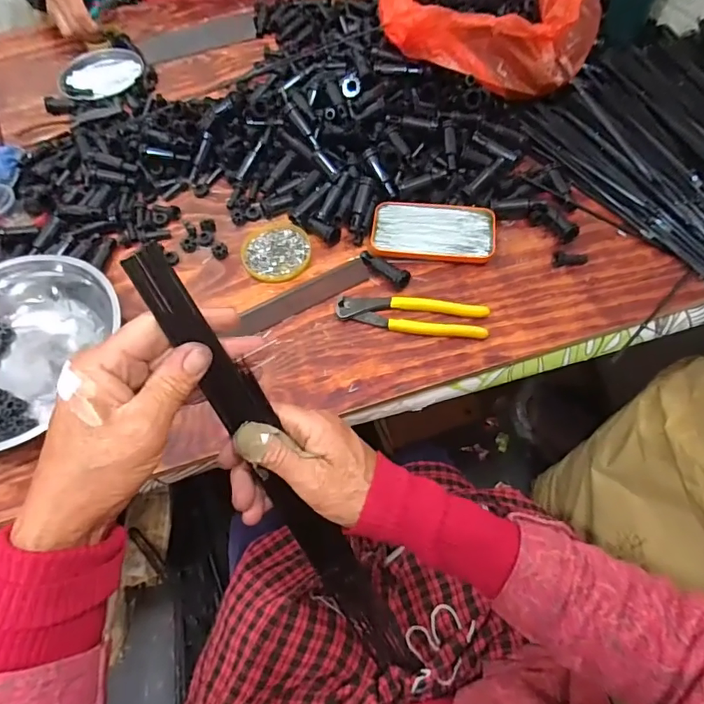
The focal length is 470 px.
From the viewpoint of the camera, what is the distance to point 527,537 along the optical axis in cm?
31.2

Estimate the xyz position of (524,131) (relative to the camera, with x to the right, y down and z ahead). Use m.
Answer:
(0.233, -0.298, 0.638)

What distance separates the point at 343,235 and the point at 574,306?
11.18 inches

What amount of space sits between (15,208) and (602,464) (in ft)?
3.160

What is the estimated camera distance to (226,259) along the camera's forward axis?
59.0 cm

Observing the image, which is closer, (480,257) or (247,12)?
(480,257)

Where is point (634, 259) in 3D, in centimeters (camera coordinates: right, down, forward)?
(33.6, -11.0, 56.3)

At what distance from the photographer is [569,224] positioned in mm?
557

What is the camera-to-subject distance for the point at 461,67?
611 mm

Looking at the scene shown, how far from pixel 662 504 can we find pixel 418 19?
0.752 m

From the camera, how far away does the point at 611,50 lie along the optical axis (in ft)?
2.353

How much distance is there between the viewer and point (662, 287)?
0.532 meters

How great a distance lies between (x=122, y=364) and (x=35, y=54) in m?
0.927

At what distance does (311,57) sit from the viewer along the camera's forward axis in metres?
0.722

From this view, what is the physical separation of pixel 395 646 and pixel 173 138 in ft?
2.248

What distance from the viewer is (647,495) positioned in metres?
0.729

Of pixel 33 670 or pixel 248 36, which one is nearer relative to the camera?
pixel 33 670

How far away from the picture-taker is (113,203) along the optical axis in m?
0.637

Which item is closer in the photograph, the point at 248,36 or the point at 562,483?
the point at 248,36

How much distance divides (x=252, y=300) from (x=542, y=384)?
913 millimetres

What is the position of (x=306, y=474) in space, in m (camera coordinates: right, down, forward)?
(-0.030, 0.079, 0.306)

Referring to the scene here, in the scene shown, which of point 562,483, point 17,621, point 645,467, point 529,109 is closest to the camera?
point 17,621

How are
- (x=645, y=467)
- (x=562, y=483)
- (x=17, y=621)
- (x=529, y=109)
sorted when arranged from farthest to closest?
1. (x=562, y=483)
2. (x=645, y=467)
3. (x=529, y=109)
4. (x=17, y=621)
